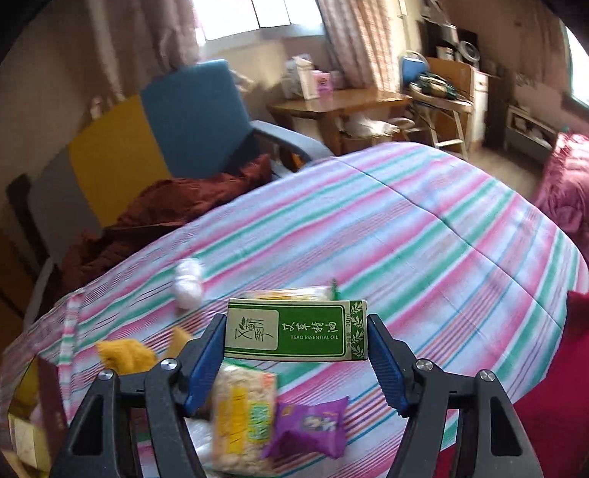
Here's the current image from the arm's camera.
Query: Which lies at the greater depth: the purple snack packet at (308, 426) or the white ball at (188, 284)?
Result: white ball
Query: Which lies at the greater depth: the yellow cloth at (124, 354) or the green essential-oil box at (297, 330)?
Result: yellow cloth
Query: Which lies at the greater depth: the rust-red garment at (164, 214) or the rice-cracker pack at (242, 419)?
Result: rust-red garment
